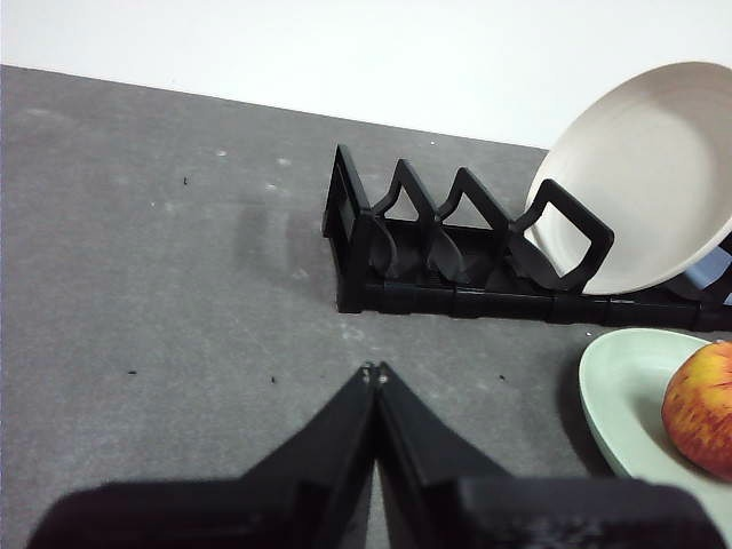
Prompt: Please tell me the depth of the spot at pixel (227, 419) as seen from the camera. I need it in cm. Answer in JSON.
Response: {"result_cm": 26.2}

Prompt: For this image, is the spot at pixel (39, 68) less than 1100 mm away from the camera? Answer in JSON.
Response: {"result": true}

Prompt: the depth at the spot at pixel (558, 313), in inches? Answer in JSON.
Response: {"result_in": 15.7}

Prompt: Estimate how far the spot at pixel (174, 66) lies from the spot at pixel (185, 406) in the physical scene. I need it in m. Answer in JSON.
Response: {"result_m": 0.556}

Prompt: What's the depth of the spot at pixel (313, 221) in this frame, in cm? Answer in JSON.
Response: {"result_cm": 46.0}

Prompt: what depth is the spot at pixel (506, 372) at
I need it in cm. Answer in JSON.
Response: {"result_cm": 34.2}

